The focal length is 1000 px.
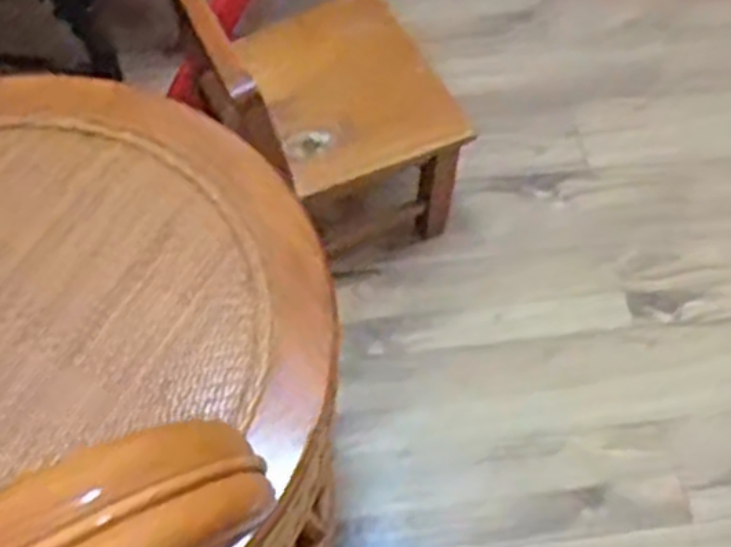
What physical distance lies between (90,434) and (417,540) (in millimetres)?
500

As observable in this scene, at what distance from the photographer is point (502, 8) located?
147.1 cm

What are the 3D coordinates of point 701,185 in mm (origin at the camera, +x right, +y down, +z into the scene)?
(459, -121, 1348)

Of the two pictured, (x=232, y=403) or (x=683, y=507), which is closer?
(x=232, y=403)

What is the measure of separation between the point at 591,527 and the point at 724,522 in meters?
0.153

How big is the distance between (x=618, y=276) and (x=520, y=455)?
0.908 feet

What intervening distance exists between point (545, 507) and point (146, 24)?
2.920 ft

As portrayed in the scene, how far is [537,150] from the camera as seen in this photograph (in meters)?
1.361

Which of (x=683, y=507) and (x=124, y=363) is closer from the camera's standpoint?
(x=124, y=363)

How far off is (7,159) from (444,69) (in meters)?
0.736

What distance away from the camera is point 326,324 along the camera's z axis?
2.561ft

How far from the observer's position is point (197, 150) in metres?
0.843

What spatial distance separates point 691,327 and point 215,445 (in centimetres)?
90.9

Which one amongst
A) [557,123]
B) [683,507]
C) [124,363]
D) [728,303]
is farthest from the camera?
[557,123]

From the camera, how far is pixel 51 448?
70.2cm

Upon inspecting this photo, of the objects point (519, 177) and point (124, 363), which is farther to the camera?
point (519, 177)

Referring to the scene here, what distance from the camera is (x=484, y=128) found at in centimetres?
136.2

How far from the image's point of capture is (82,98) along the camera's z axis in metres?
0.866

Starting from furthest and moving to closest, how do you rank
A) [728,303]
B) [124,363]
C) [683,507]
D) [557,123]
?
[557,123], [728,303], [683,507], [124,363]

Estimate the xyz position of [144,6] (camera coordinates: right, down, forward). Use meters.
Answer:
(-0.322, -0.389, 1.463)

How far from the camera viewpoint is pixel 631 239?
129.6cm

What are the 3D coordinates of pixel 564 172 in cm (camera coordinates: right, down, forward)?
(27.1, -13.7, 134.6)

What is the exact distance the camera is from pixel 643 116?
55.24 inches
